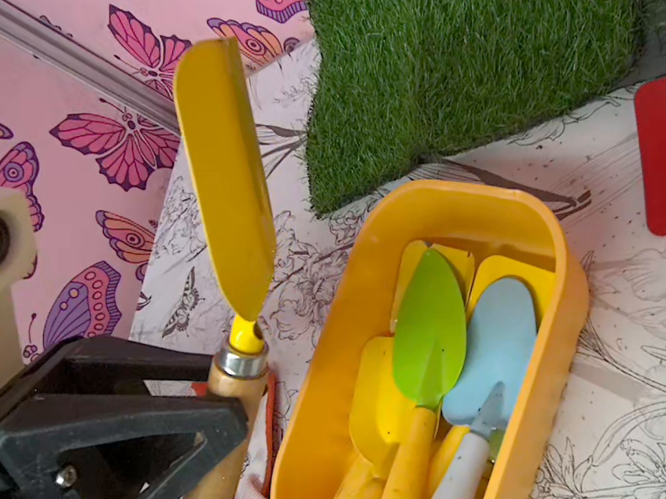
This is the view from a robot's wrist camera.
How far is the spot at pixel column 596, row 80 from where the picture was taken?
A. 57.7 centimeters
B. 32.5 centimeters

B

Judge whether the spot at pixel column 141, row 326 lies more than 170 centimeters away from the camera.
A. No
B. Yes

A

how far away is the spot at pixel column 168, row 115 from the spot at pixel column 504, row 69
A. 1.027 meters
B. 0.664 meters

B

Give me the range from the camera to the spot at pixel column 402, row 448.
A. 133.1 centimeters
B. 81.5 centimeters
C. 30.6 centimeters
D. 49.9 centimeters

C

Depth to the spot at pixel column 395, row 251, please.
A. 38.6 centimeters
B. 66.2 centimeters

A

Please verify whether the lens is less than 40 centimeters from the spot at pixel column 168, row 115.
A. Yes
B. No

B

